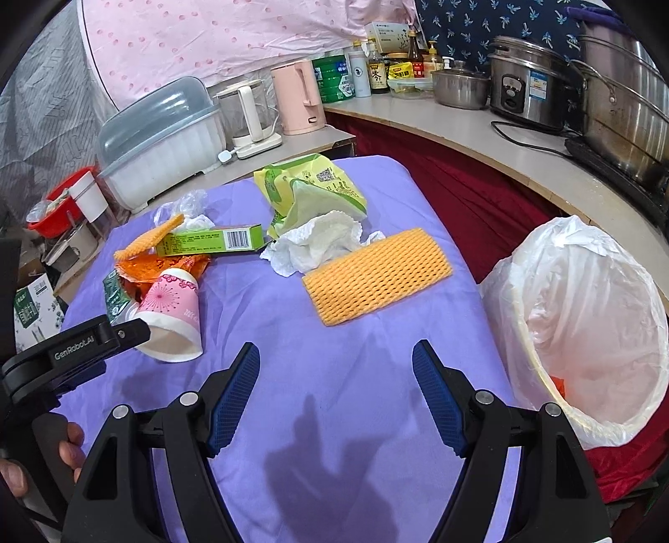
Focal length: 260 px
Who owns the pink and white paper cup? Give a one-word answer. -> Unknown
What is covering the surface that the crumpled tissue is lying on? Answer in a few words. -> A purple cloth
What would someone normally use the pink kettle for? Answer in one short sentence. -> It is normally used for boiling water.
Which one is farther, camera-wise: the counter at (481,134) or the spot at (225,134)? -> spot at (225,134)
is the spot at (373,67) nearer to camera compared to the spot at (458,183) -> no
